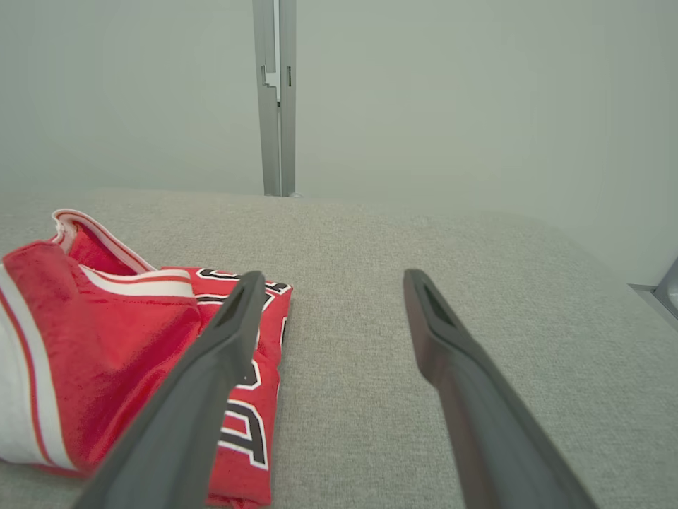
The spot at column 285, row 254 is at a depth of 35.1 cm.
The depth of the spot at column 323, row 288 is 31.3 cm.
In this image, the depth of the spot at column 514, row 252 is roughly 40.4 cm.
